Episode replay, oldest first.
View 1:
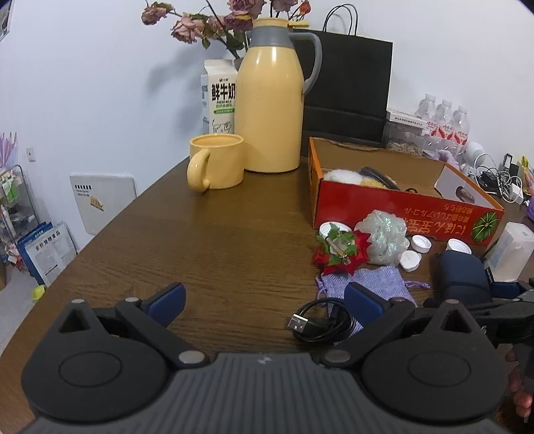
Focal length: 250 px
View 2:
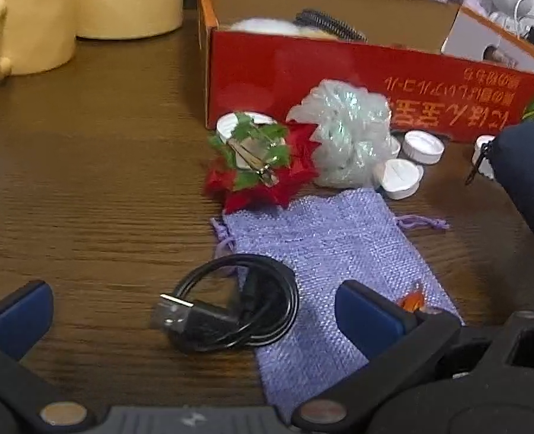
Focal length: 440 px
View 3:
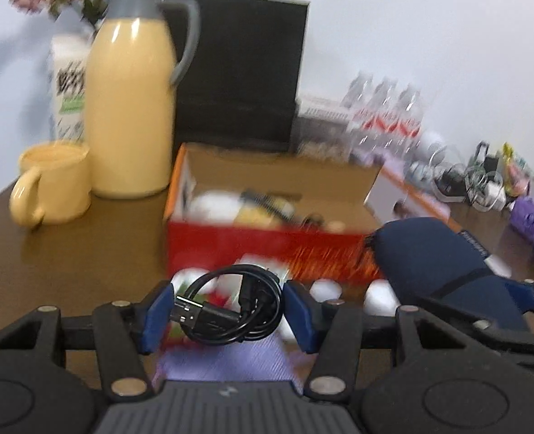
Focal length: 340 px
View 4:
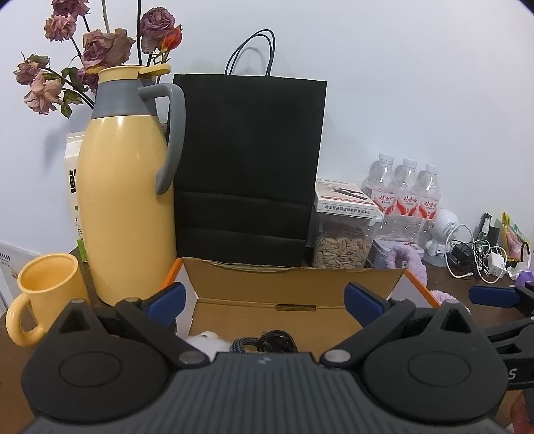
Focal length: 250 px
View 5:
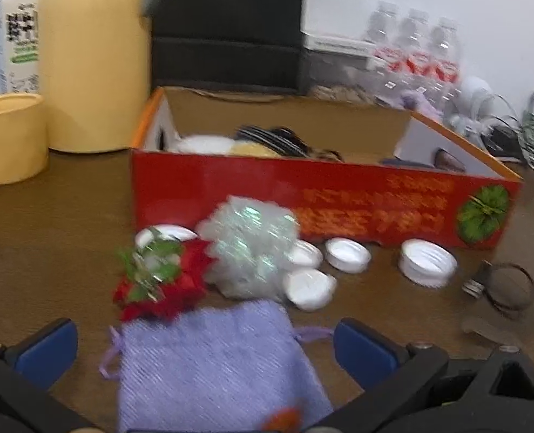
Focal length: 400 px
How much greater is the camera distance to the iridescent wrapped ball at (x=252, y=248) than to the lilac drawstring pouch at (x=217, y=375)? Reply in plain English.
Roughly 4.3 cm farther from the camera.
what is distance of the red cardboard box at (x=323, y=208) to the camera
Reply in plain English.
Roughly 28.6 cm.
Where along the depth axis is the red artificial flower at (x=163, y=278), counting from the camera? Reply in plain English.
It's 19.1 cm away.
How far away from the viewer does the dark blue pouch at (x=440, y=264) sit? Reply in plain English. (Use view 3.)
The depth is 17.7 cm.
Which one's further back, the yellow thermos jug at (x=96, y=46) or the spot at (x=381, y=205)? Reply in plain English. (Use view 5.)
The yellow thermos jug at (x=96, y=46) is the farther one.
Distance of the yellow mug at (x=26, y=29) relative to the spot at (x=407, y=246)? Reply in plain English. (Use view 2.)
It comes to 32.7 cm.
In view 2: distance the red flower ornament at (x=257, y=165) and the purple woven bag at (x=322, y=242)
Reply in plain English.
It comes to 4.8 cm.
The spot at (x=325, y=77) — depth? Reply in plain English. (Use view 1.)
Approximately 50.4 cm.
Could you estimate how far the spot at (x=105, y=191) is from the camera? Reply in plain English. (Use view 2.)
Depth: 22.8 cm.
